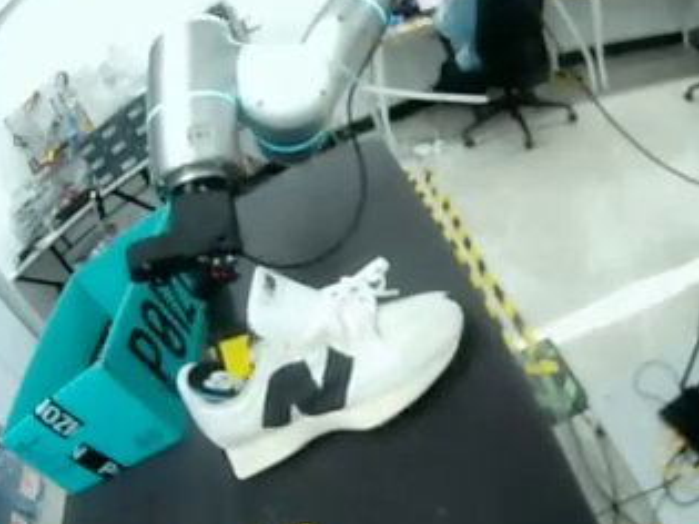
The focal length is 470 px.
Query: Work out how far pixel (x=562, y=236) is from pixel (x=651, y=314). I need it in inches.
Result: 21.1 inches
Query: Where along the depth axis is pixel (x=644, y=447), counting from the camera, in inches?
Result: 32.9 inches
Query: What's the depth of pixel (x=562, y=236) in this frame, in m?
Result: 1.688 metres
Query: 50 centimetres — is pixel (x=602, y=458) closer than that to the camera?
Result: No
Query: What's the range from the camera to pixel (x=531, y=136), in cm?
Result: 243.9 centimetres
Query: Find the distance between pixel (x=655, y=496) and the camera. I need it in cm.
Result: 73.5 centimetres
